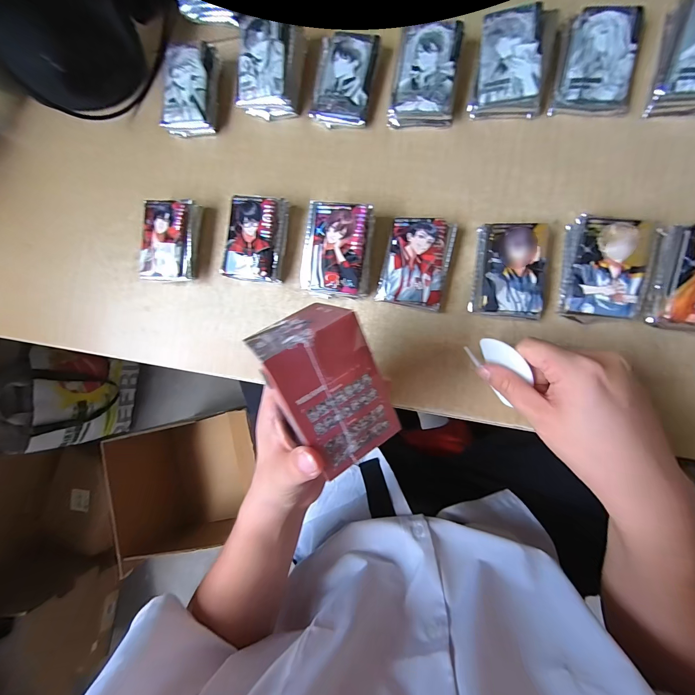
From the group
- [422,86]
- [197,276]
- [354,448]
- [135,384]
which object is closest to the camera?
[354,448]

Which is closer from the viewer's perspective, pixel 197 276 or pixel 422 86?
pixel 422 86

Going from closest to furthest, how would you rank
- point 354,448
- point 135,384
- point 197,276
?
point 354,448 → point 197,276 → point 135,384

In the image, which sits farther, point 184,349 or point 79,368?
point 79,368

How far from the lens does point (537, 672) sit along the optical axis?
231 mm

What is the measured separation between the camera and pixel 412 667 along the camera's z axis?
0.24m

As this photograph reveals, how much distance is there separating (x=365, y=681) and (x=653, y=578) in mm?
220

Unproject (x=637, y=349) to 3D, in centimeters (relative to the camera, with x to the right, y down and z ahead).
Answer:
(27.2, 0.2, 29.4)

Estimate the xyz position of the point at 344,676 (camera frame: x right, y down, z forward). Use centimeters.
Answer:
(-0.2, 24.2, 23.1)

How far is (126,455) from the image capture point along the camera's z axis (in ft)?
2.49

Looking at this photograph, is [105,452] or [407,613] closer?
[407,613]

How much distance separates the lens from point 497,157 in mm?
325

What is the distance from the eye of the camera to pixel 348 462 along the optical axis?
0.22 metres

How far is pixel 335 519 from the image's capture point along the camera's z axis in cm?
43.1

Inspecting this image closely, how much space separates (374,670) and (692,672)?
0.24 metres

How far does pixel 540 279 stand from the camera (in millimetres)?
294

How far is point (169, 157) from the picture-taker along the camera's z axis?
38.8 centimetres

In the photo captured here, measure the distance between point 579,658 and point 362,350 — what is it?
28.0cm

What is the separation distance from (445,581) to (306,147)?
48.4 cm

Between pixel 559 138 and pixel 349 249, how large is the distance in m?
0.24

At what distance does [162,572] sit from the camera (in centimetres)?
103.0

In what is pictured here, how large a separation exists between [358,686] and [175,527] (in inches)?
31.15

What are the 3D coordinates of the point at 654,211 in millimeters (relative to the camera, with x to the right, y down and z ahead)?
(292, -129, 298)
